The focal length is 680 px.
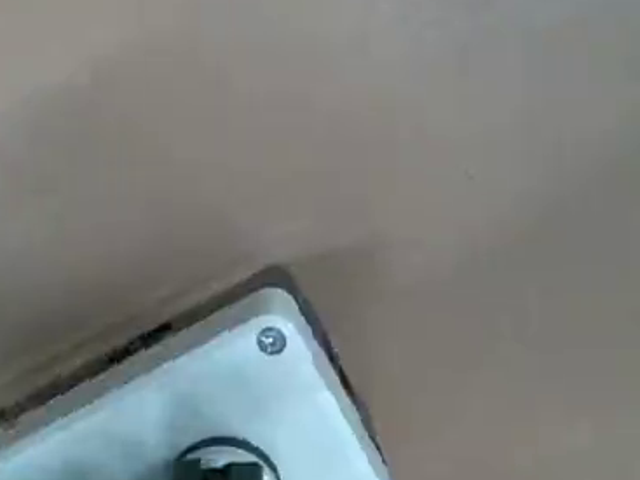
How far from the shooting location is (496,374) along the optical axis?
23.7 cm

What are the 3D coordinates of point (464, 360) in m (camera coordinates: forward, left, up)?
(0.235, -0.049, -0.041)

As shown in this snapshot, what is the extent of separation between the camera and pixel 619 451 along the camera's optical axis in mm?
244

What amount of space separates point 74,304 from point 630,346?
190 millimetres

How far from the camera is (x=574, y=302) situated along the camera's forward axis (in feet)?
0.769

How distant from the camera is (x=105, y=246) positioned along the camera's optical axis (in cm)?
22.2

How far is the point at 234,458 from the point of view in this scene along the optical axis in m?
0.156

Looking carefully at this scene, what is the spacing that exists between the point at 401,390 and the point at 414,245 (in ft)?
0.166

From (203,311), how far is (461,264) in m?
0.088

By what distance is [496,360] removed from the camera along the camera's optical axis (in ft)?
0.774

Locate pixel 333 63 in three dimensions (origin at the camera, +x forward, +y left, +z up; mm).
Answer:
(218, -4, 56)

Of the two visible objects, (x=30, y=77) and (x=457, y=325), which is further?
(x=457, y=325)

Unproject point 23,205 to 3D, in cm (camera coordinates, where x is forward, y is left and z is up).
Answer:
(21.8, 9.9, 1.2)

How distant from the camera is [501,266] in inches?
9.10

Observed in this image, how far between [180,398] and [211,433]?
0.012 m

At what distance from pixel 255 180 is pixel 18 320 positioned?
0.095m

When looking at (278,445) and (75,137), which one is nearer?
(278,445)

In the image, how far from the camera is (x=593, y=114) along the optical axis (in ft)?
0.739

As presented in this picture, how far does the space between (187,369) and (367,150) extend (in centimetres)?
9.9

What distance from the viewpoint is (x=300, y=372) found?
0.531 feet
